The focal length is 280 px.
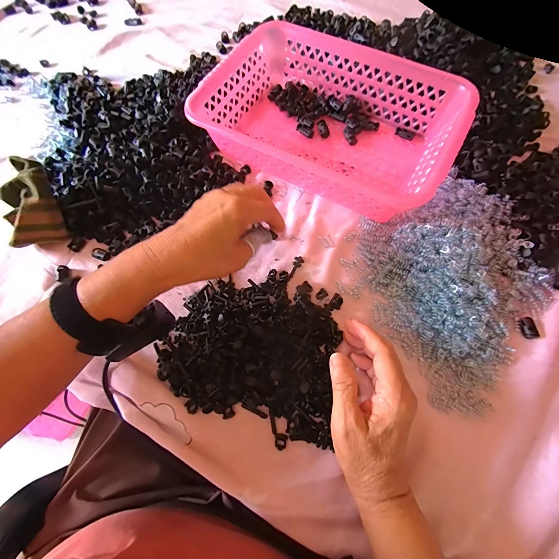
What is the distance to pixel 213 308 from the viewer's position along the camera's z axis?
0.322 metres

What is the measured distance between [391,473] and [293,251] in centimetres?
24.2

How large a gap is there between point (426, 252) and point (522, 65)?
395mm

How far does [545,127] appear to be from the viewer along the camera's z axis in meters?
0.406

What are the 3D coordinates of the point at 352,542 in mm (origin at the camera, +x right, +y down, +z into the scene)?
(65, 235, 253)

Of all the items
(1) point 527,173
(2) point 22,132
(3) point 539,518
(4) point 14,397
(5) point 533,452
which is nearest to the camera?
(4) point 14,397

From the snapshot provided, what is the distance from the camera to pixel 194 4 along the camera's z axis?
54.1 centimetres

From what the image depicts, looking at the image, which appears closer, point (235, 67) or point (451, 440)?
point (451, 440)

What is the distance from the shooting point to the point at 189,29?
0.513m

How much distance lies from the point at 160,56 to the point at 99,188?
12.28 inches

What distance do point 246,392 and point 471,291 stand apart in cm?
26.1

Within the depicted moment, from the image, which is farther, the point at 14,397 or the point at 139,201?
the point at 139,201

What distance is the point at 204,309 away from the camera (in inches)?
12.77

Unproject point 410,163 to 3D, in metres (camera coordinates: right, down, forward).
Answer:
(0.180, -0.160, 0.390)

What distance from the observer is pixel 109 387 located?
0.311 m

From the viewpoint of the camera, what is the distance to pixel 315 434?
0.926ft

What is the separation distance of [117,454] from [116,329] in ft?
0.645

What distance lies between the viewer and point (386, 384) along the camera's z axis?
23.8 cm

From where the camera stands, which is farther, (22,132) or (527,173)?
(22,132)

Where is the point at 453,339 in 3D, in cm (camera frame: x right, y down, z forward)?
(18.1, 6.2, 29.5)

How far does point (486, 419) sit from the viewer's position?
0.928 feet

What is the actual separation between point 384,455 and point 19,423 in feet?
0.973

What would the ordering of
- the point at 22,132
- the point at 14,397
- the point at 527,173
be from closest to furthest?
the point at 14,397 → the point at 527,173 → the point at 22,132
